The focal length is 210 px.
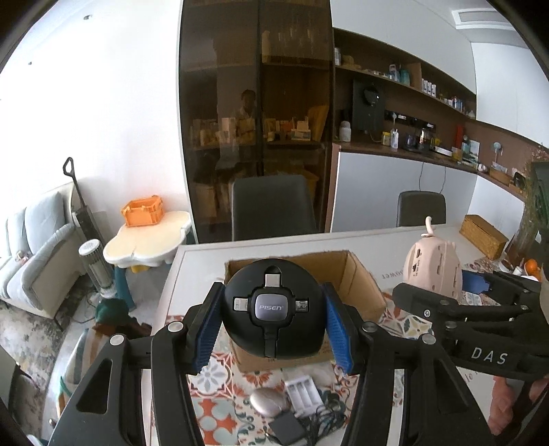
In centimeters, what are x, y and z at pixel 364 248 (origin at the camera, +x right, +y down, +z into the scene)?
(30.0, 5.1, 64.4)

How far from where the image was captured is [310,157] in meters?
1.234

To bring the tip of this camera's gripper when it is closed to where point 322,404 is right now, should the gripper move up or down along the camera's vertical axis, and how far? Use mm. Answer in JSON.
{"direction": "down", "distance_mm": 238}

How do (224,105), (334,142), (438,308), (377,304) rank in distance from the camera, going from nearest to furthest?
1. (438,308)
2. (377,304)
3. (224,105)
4. (334,142)

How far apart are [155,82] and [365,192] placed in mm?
1596

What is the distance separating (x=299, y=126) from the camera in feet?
3.780

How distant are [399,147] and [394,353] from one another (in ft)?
5.401

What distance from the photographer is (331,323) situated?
0.303 feet

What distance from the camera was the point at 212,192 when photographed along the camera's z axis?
1.233 m

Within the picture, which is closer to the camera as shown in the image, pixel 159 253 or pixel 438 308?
pixel 438 308

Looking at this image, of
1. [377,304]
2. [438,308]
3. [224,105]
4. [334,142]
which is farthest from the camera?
[334,142]

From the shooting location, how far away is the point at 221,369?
1.049 ft

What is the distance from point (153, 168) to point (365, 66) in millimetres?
1730

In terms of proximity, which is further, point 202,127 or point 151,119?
point 151,119

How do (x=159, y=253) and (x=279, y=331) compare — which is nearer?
(x=279, y=331)

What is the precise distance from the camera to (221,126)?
1031 mm

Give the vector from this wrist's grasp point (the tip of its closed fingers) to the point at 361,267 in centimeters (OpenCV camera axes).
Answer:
(15.3, 2.4, 20.6)

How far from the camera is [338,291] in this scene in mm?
424

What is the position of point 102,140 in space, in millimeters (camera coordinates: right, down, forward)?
(-1324, -722, 1117)

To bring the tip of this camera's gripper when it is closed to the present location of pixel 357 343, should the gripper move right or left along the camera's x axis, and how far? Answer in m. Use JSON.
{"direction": "right", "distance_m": 0.034}

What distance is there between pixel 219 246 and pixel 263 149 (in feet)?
2.273

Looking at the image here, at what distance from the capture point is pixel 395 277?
0.520 meters

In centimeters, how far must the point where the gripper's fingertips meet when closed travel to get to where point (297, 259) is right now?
24.0

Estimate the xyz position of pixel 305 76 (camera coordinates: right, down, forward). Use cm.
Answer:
(19.1, -90.5, 96.2)

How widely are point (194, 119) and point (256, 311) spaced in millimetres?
1172

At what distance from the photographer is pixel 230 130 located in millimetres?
1051

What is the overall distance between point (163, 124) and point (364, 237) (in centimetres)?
142.7
